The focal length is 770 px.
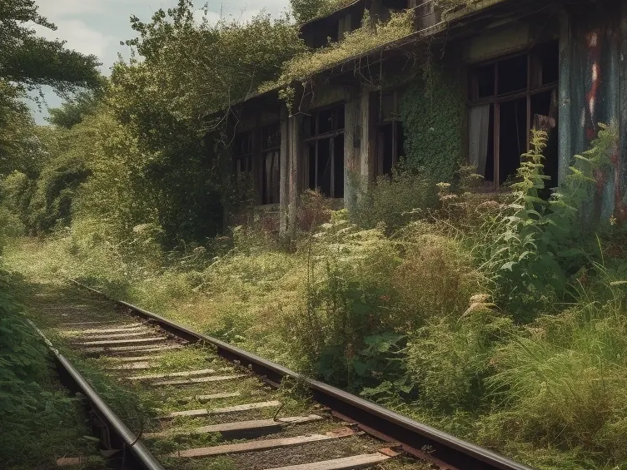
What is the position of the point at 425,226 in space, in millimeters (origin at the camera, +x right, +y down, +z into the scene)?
(1516, -113, 10326)

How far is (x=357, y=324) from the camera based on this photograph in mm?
8179

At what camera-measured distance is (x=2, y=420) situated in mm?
5914

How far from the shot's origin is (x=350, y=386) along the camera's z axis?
7561 mm

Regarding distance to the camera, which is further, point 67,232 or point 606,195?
point 67,232

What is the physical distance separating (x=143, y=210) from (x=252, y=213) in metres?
3.61

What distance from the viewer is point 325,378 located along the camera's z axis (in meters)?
7.85

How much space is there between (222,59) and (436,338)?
15.5 m

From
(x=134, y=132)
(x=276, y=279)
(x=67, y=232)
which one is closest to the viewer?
(x=276, y=279)

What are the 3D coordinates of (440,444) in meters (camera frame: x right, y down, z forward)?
(0.87, 1.43, 5.22)

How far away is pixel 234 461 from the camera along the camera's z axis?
551cm

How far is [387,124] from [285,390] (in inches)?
391

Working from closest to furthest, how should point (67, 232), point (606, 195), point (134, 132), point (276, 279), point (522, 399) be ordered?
point (522, 399) < point (606, 195) < point (276, 279) < point (134, 132) < point (67, 232)

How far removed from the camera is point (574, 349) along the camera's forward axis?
20.7 feet

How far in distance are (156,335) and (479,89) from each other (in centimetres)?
684

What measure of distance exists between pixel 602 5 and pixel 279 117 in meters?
11.9

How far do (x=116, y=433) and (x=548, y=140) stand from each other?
28.5ft

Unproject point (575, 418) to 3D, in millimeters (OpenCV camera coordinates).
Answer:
(1899, 1335, 5444)

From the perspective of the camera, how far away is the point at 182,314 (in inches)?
527

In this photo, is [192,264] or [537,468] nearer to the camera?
[537,468]

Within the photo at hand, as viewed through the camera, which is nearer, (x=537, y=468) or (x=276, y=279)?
(x=537, y=468)

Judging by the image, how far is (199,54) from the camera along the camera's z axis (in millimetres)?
21424

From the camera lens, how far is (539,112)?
1205 centimetres
